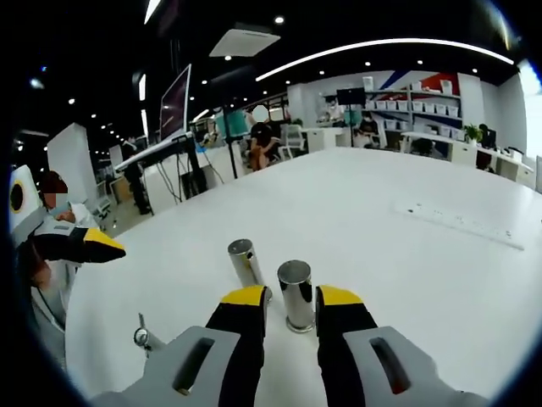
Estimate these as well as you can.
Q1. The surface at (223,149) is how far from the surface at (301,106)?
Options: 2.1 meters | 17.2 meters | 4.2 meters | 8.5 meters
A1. 4.2 meters

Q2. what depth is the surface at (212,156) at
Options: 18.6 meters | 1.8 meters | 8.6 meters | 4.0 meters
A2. 1.8 meters

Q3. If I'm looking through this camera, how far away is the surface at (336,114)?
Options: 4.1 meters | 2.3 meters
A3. 4.1 meters

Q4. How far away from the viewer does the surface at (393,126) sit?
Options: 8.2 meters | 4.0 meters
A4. 4.0 meters

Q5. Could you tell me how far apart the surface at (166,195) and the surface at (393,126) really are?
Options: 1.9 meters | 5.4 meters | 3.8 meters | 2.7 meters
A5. 5.4 meters

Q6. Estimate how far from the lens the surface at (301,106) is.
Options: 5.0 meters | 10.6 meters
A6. 5.0 meters

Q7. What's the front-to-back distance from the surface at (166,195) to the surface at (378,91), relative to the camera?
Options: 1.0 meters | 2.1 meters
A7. 2.1 meters

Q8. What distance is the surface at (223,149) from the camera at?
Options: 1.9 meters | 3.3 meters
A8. 1.9 meters

